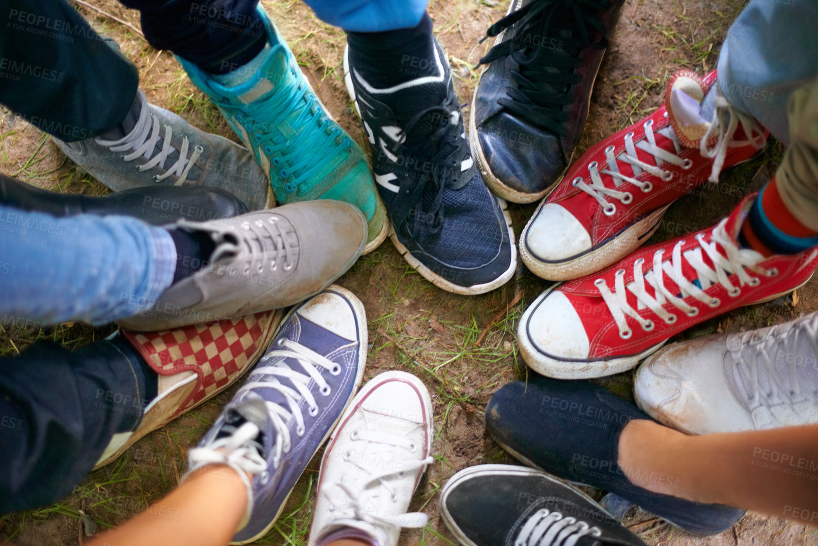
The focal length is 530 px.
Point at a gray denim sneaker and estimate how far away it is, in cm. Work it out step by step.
Pixel: (261, 264)
Endpoints: (121, 325), (364, 219)
Size in pixels = sqrt((364 - 121)^2 + (325 - 219)^2) = 265 px
True size: about 22.7 cm
Distance from the camera = focal length * true size / size in pixels = 530 * 22.7 / 265 = 45.4 cm
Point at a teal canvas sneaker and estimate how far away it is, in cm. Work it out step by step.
Pixel: (295, 135)
Endpoints: (176, 56), (385, 236)
Size in pixels = sqrt((385 - 176)^2 + (236 - 56)^2) = 276 px
True size: about 25.1 cm
Distance from the camera = focal length * true size / size in pixels = 530 * 25.1 / 276 = 48.2 cm
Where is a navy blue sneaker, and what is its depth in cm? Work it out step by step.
Pixel: (586, 445)
Endpoints: (498, 390), (729, 528)
Size in pixels = sqrt((729 - 498)^2 + (528 - 390)^2) = 269 px
True size: about 24.9 cm
Distance from the camera = focal length * true size / size in pixels = 530 * 24.9 / 269 = 49.1 cm
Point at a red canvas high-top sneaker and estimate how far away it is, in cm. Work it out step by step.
Pixel: (635, 181)
Endpoints: (529, 267), (730, 107)
Size in pixels = sqrt((730 - 529)^2 + (267 - 107)^2) = 257 px
True size: about 23.4 cm
Distance from the camera = focal length * true size / size in pixels = 530 * 23.4 / 257 = 48.3 cm
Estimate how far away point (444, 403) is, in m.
0.526
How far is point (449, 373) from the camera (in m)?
0.528
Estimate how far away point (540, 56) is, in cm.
47.7
